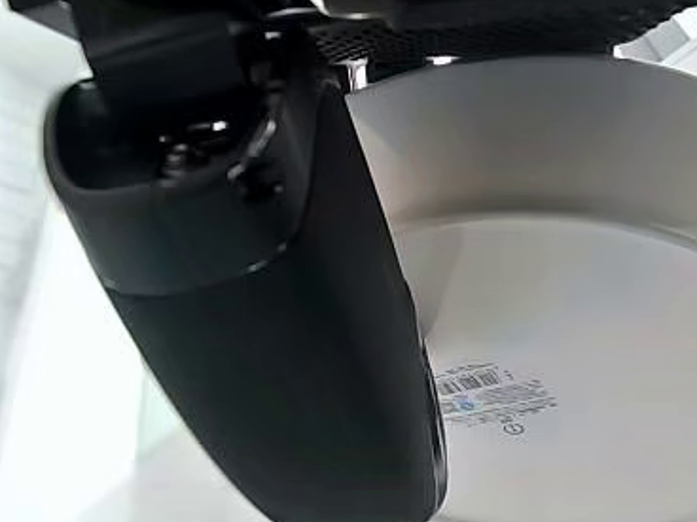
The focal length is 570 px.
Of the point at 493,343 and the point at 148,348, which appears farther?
the point at 493,343

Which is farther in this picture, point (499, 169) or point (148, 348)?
point (499, 169)

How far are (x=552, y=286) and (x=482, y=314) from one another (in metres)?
0.022

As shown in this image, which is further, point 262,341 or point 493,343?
point 493,343

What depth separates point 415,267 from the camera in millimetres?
154

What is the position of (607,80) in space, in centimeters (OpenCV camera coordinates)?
(6.9, -4.8, 14.1)

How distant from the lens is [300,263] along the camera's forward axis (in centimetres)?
6.3

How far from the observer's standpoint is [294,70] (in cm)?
6.2

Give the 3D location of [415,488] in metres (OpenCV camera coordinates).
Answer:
(0.011, 0.034, 0.089)

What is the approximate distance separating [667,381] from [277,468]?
129 mm

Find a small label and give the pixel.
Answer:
[487, 394]

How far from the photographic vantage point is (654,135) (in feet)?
0.458

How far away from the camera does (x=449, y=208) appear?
14.4 cm

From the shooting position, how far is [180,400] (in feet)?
0.247

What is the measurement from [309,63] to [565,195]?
94 mm

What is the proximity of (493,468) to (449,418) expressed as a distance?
3.1 cm

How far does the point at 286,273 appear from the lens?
0.063 meters

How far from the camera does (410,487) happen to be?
3.46 inches
